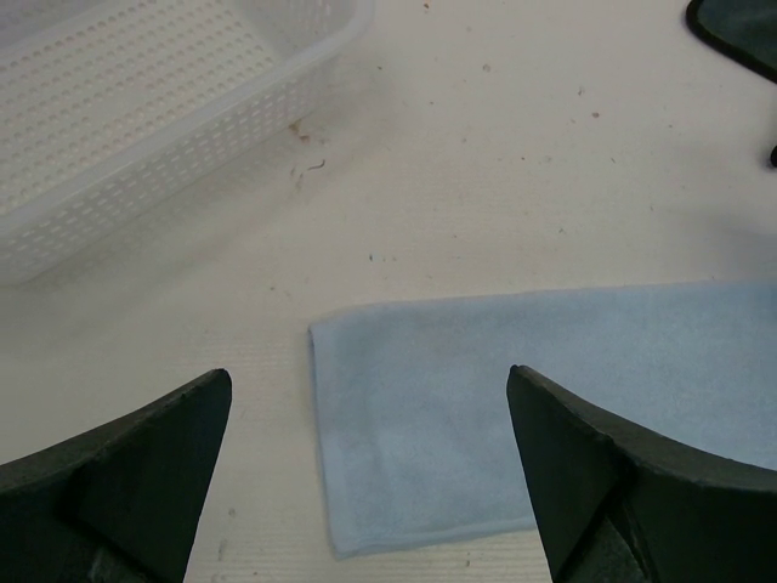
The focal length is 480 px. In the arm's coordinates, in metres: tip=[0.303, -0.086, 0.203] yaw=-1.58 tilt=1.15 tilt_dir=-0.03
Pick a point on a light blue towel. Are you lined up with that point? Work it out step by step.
Light blue towel: pixel (421, 462)
Going straight down, the gripper lands at: (362, 414)
Gap right in the picture ≈ 0.040 m
Gap up in the picture ≈ -0.032 m
Picture right, in the arm's axes = (cos(yaw), sin(yaw)) = (cos(-1.58), sin(-1.58)) = (-0.009, -1.000)
Picture up, in the arm's axes = (-sin(yaw), cos(yaw)) = (1.000, -0.009)
Move = gap right · picture right + gap up · picture up = 0.040 · (-0.009, -1.000) + (-0.032) · (1.000, -0.009) = (-0.032, -0.040) m
Goal = tip + move = (0.303, -0.086) + (-0.032, -0.040) = (0.271, -0.126) m
Length of the move = √((-0.032)² + (-0.040)²) = 0.051 m
Lined up (within 0.02 m)? 0.051 ≥ 0.02, so no
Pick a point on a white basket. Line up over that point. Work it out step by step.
White basket: pixel (130, 96)
Going straight down, the gripper lands at: (362, 414)
Gap right in the picture ≈ -0.197 m
Gap up in the picture ≈ 0.250 m
Picture right, in the arm's axes = (cos(yaw), sin(yaw)) = (cos(-1.58), sin(-1.58)) = (-0.009, -1.000)
Picture up, in the arm's axes = (-sin(yaw), cos(yaw)) = (1.000, -0.009)
Move = gap right · picture right + gap up · picture up = -0.197 · (-0.009, -1.000) + 0.250 · (1.000, -0.009) = (0.252, 0.195) m
Goal = tip + move = (0.303, -0.086) + (0.252, 0.195) = (0.555, 0.109) m
Length of the move = √(0.252² + 0.195²) = 0.319 m
Lined up to begin with (within 0.02 m)? 0.319 ≥ 0.02, so no
